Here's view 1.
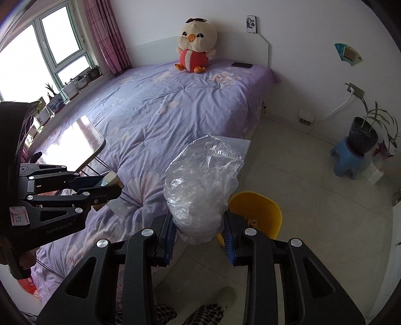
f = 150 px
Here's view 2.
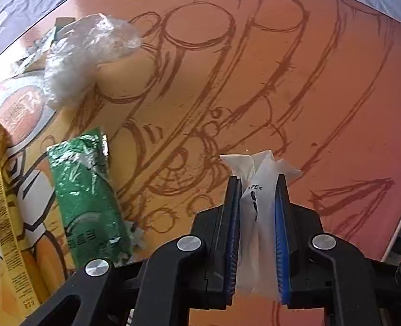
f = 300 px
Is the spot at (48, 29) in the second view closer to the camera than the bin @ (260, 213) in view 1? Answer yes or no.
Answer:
Yes.
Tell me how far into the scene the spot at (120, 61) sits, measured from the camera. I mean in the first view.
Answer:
152.6 centimeters.
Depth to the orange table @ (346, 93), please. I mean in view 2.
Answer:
18.6 centimeters.
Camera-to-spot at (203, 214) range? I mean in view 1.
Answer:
8.9 centimeters.
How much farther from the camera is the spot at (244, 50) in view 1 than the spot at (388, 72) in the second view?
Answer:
73.9 centimeters.
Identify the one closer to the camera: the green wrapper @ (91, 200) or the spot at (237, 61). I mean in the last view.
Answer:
The green wrapper @ (91, 200).
